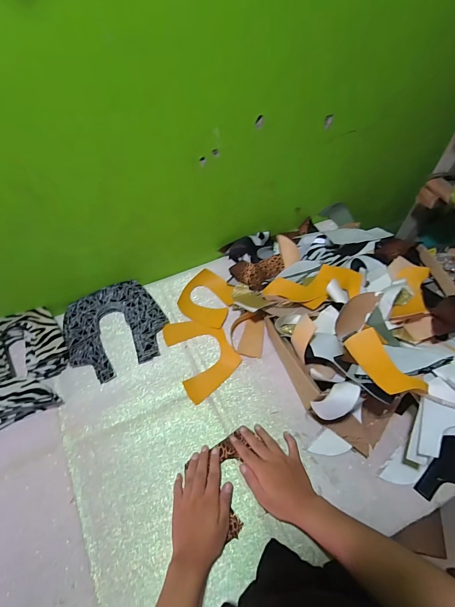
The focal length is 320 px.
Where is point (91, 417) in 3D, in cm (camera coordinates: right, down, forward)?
(-24.4, 20.5, 57.8)

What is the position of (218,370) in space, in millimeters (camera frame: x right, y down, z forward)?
(-17, 131, 625)

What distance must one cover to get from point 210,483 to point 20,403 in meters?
0.348

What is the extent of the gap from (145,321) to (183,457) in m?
0.265

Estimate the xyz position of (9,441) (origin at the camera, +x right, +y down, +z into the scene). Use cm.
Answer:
(-37.9, 24.0, 56.0)

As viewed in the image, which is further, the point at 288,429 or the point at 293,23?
the point at 288,429

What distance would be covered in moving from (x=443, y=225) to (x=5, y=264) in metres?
1.211

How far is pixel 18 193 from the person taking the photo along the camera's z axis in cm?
50.3

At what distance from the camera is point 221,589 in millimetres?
450

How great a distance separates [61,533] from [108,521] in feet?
0.233

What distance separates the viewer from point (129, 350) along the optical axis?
25.47 inches

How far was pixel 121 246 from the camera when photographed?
654mm

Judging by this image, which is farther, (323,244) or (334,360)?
(323,244)

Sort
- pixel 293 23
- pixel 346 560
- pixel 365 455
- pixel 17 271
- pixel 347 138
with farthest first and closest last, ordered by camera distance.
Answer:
pixel 347 138
pixel 17 271
pixel 365 455
pixel 293 23
pixel 346 560

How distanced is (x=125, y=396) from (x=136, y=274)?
0.266 m

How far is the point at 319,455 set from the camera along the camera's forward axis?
544 mm

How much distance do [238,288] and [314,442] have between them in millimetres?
339

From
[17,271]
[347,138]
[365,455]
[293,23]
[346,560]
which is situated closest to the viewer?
[346,560]

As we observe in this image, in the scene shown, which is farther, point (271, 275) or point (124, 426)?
point (271, 275)

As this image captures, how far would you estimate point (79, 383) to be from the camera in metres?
0.608

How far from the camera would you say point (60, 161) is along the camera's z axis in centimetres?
49.7

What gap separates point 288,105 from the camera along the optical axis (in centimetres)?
55.1

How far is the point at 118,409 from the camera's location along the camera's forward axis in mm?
589
